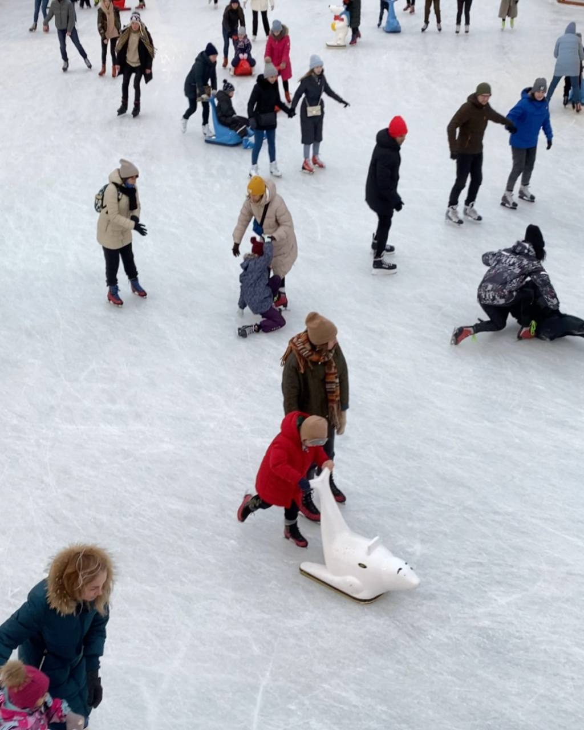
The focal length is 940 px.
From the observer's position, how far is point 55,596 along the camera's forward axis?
3.00 meters

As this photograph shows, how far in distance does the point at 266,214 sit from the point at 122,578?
3155 mm

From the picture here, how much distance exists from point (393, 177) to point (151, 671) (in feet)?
15.2

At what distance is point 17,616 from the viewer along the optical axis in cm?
309

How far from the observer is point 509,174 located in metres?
10.3

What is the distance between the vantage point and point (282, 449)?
442 cm

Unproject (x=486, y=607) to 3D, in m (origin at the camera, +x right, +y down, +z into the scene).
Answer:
(0.94, 1.17, 4.50)

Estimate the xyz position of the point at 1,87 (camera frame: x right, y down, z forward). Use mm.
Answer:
(-4220, -4029, 13594)

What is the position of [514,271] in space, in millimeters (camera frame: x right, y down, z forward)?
(1584, -663, 6656)

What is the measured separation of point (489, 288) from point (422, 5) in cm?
1232

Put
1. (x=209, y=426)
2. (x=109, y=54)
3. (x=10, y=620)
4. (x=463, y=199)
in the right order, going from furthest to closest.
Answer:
(x=109, y=54) → (x=463, y=199) → (x=209, y=426) → (x=10, y=620)

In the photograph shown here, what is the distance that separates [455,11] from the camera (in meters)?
16.9

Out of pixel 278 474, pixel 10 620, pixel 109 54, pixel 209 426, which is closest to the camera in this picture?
pixel 10 620

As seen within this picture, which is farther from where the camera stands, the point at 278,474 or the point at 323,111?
the point at 323,111

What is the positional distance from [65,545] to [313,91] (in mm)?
6195

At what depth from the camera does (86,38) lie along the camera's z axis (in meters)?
16.0

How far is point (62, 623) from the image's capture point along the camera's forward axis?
3068 millimetres

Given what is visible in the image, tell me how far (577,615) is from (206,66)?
8.36m

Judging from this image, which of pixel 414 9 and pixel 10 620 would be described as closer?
pixel 10 620

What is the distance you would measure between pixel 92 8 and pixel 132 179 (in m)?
12.8

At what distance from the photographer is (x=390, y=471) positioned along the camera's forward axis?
5.57m

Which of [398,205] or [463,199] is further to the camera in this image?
[463,199]

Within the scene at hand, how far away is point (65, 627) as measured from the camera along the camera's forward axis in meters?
3.08
